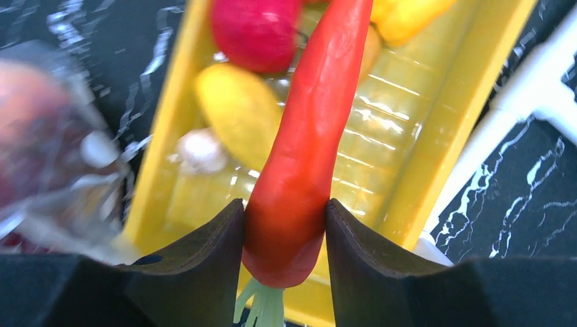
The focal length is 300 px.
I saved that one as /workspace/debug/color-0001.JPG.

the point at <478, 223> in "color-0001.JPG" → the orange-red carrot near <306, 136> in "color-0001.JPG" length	29.8 centimetres
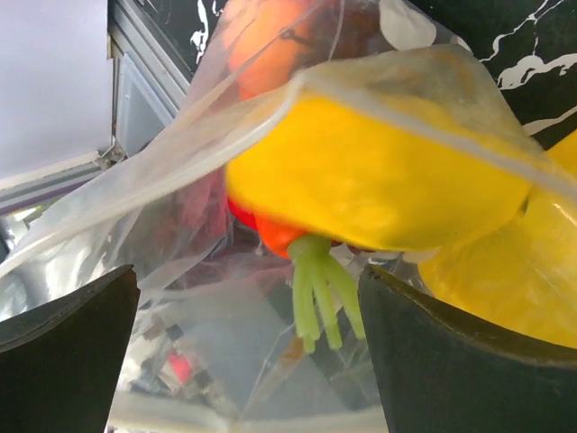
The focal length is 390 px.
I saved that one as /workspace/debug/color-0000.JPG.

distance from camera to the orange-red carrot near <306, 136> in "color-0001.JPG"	12.2 centimetres
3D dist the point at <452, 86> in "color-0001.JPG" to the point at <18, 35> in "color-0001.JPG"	41.9 centimetres
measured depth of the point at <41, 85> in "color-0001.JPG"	24.2 centimetres
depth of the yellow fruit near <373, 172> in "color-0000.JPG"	15.2 centimetres
